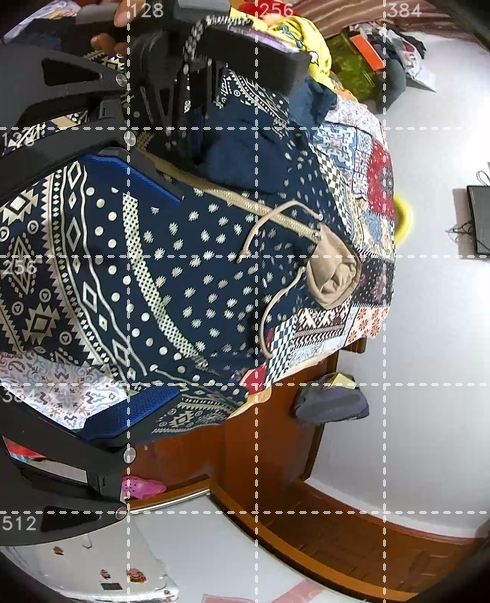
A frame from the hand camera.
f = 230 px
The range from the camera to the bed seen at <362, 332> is 651 mm.
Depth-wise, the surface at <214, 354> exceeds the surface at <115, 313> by 65 mm.
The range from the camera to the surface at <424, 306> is 1022 mm.
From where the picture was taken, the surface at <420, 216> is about 1016 mm away.
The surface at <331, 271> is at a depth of 366 mm.
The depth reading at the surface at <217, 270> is 266 mm.
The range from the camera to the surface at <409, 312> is 1094 mm.
